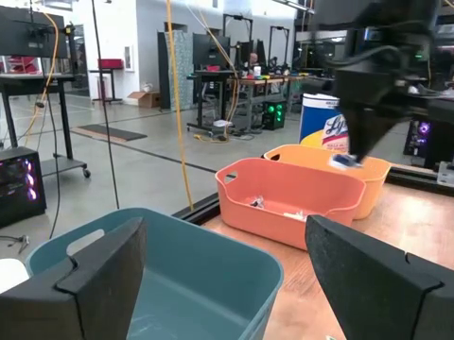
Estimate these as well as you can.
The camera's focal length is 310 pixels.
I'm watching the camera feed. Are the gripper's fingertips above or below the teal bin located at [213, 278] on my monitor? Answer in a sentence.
The gripper's fingertips appear above the teal bin located at [213, 278] in the photo.
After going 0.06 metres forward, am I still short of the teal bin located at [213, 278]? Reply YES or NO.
YES.
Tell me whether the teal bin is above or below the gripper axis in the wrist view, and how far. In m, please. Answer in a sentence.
Moving 0.152 metres down aligns it.
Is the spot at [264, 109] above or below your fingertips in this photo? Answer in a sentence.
In the photo, the spot at [264, 109] is above the fingertips.
